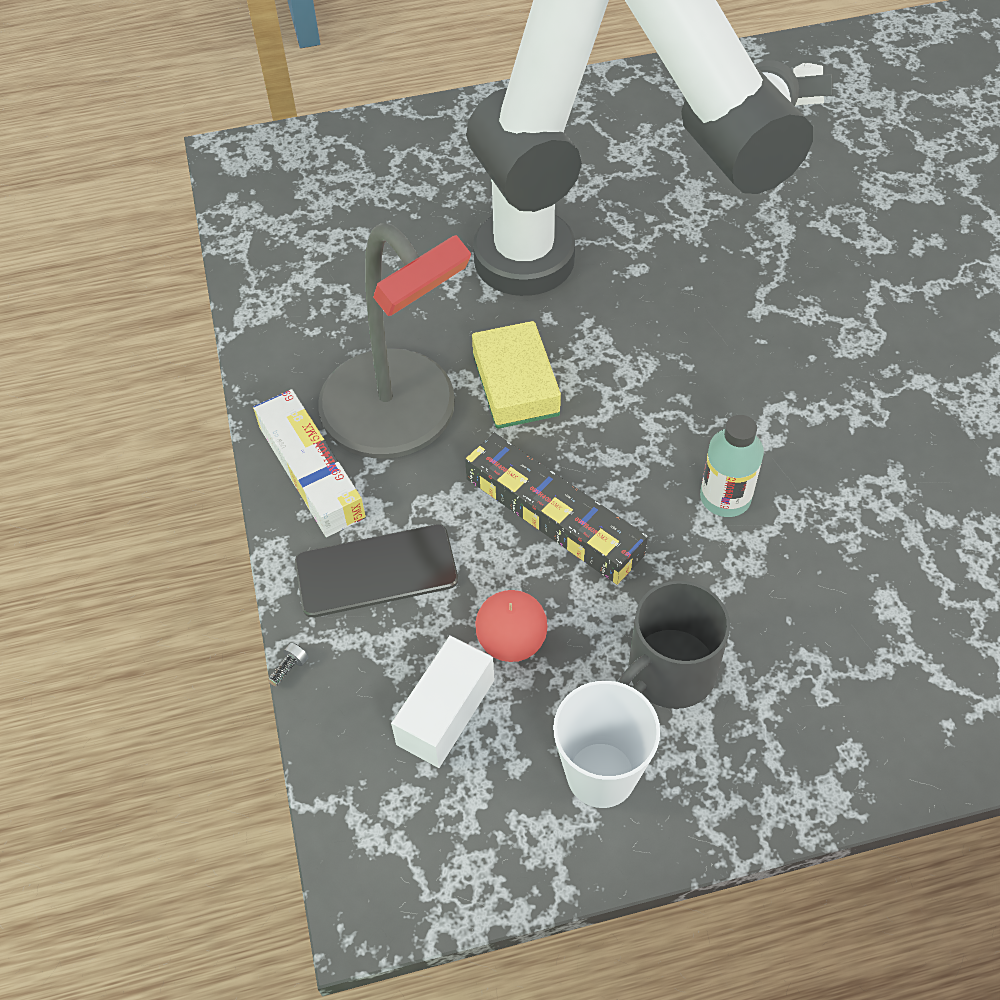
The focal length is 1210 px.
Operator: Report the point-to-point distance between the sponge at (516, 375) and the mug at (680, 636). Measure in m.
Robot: roughly 0.34 m
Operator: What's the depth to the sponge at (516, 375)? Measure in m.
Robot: roughly 1.31 m
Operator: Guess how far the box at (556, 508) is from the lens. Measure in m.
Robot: roughly 1.21 m
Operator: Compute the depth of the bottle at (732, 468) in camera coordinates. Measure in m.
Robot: roughly 1.18 m
